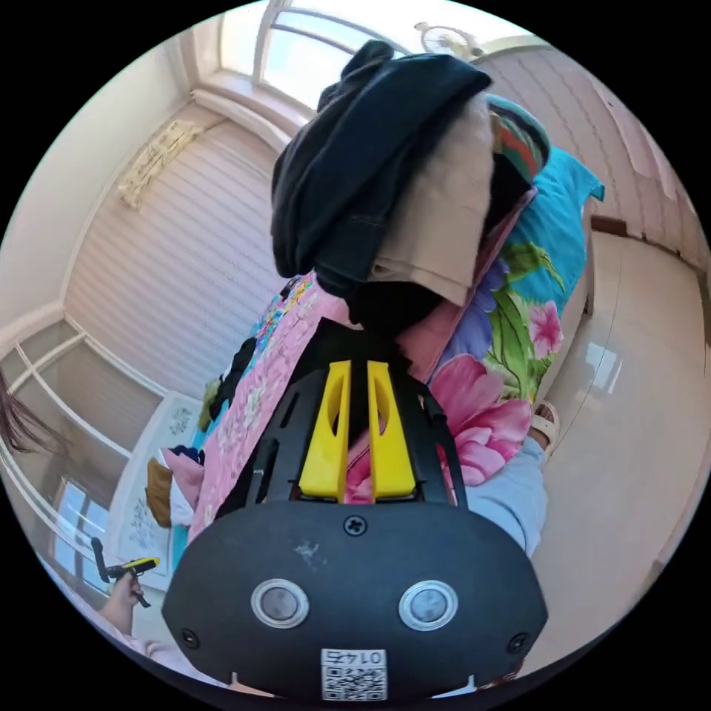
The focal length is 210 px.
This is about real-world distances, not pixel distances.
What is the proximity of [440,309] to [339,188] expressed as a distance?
202 millimetres

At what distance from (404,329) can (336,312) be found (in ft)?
0.927

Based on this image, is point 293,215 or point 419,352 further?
point 419,352

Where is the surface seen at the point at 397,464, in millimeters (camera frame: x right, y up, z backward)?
(13, -35, -66)

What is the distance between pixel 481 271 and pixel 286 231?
263 mm

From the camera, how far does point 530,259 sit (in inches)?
8.43

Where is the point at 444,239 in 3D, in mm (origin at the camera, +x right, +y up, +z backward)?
(92, 133, -188)

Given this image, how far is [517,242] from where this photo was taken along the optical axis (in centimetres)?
22.7

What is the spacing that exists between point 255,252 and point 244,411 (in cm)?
197.9

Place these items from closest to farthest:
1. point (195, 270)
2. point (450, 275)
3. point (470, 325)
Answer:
point (450, 275)
point (470, 325)
point (195, 270)

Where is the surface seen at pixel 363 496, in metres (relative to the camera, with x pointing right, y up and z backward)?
(0.006, -0.189, -0.261)

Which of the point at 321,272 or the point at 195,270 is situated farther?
the point at 195,270

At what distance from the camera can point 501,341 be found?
225mm

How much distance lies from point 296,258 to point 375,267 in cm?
10.7

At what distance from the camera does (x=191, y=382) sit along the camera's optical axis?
232.0 centimetres

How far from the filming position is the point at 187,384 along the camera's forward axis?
7.533 feet

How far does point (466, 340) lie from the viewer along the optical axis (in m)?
0.243

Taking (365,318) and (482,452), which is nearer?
(482,452)

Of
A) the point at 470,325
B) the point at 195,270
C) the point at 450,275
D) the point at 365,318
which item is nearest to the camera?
the point at 450,275

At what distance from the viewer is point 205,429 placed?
1548mm

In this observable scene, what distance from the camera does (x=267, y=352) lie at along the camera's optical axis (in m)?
0.904

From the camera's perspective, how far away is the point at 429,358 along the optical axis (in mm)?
265

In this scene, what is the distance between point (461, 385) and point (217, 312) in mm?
2689
